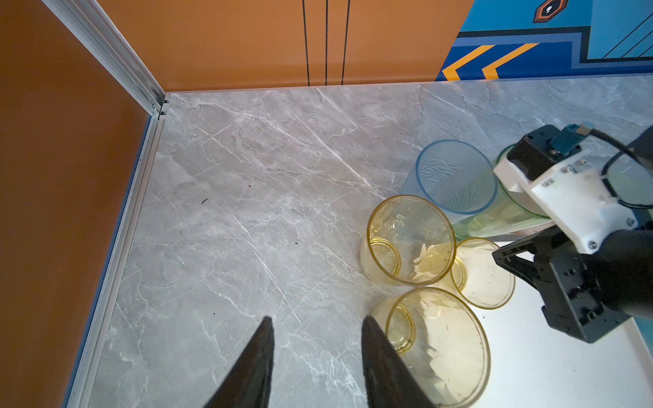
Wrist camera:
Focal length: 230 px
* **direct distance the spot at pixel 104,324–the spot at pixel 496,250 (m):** 0.528
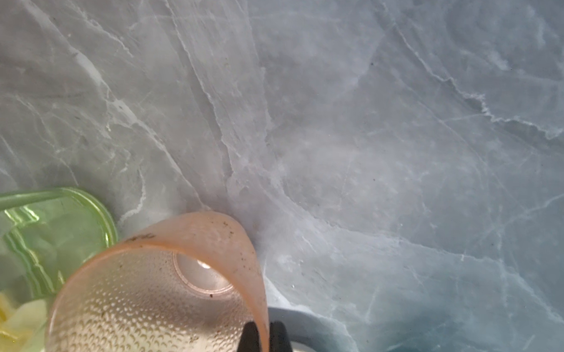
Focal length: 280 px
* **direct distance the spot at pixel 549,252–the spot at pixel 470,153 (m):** 0.078
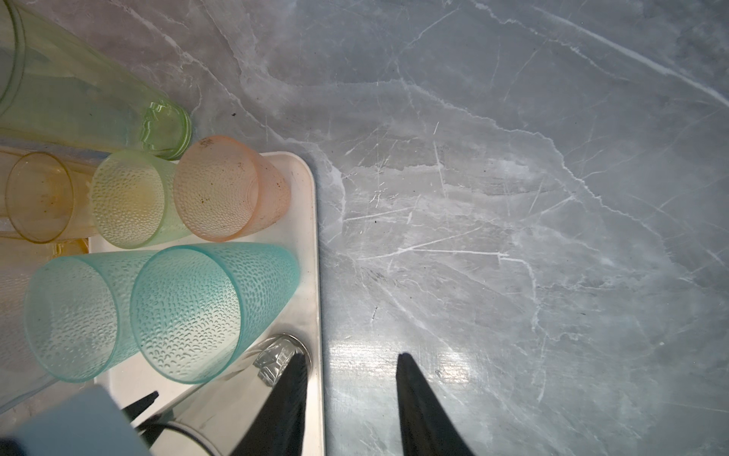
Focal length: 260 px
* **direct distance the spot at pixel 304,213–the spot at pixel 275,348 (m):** 0.132
